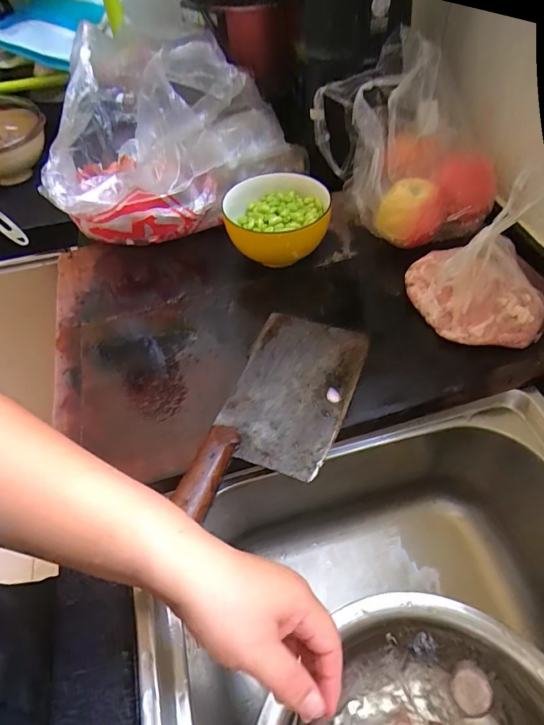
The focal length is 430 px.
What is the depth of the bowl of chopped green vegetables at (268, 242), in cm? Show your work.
Edge pixels: (222, 219), (330, 219)
Real size ≈ 13.9 cm
Size in pixels = 330 - 222 = 108 px
Depth = focal length * real size / size in pixels = 430 * 13.9 / 108 = 55.3 cm
